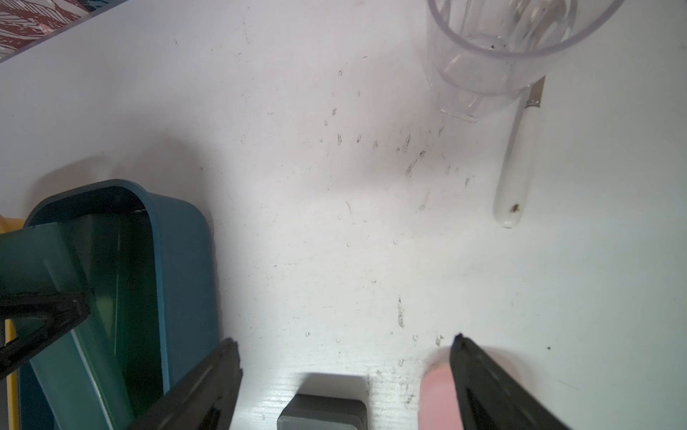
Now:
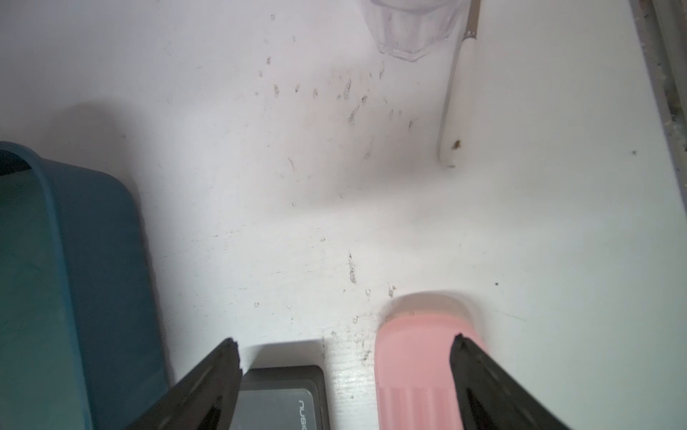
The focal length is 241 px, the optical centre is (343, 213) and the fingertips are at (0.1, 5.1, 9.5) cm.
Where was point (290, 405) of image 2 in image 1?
out of view
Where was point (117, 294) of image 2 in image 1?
[192, 313]
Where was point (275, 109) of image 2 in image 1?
[337, 156]
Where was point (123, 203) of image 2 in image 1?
[200, 229]
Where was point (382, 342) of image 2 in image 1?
[426, 388]
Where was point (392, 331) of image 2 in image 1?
[437, 379]
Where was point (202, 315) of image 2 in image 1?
[257, 336]
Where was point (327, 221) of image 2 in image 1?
[379, 265]
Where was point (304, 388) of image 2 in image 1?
[351, 424]
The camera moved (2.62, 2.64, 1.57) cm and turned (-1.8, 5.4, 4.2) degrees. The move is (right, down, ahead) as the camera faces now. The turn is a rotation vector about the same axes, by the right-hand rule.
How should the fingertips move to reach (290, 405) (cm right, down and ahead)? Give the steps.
Match in image 1: out of view, so can't triangulate
Depth ≈ 16.5 cm
Right of the camera ≈ -3.7 cm
Down from the camera ≈ 12.3 cm
Offset = (right, down, depth) − fingertips = (-3.7, 12.3, 16.5) − (0.1, 5.1, 9.5) = (-3.8, 7.2, 7.0) cm
Between the fingers? no
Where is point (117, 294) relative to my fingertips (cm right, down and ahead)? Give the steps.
Match in image 1: (192, 313)
Lens distortion: small
Corrected for the turn = (192, 313) rotated by (1.8, -5.4, -4.2) degrees = (169, 323)
Parallax in x = 169 − 117 = 52 px
Pixels from centre = 169 − 343 = -174 px
Depth = (focal length × move right − pixels from centre × move ahead) / parallax = (241 × 2.62 − (-174) × 1.57) / 52 = (631.42 − (-273.18)) / 52 = 904.6 / 52 = 17.4 cm
Right of the camera ≈ -16.4 cm
Down from the camera ≈ 5.4 cm
Offset = (right, down, depth) − fingertips = (-16.4, 5.4, 17.4) − (0.1, 5.1, 9.5) = (-16.5, 0.3, 7.9) cm
Between the fingers? no
